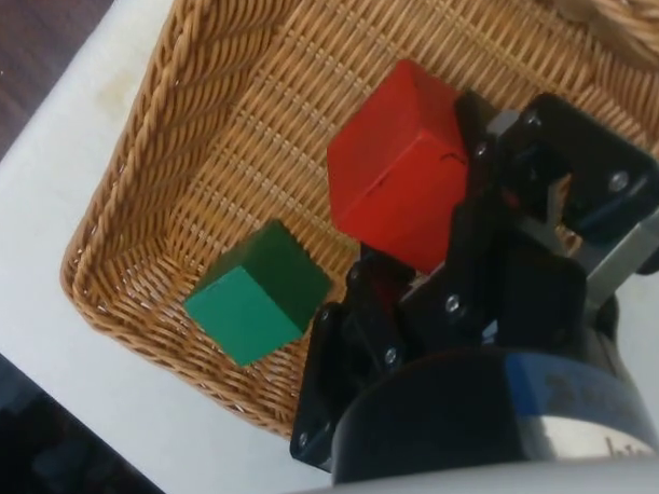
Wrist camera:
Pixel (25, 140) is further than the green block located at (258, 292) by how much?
8.1 cm.
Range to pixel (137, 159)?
30.8 cm.
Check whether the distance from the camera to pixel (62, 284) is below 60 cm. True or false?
True.
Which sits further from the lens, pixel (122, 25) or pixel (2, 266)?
Pixel (2, 266).
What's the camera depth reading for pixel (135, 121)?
29.6 cm.
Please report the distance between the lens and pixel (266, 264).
33.5 cm.
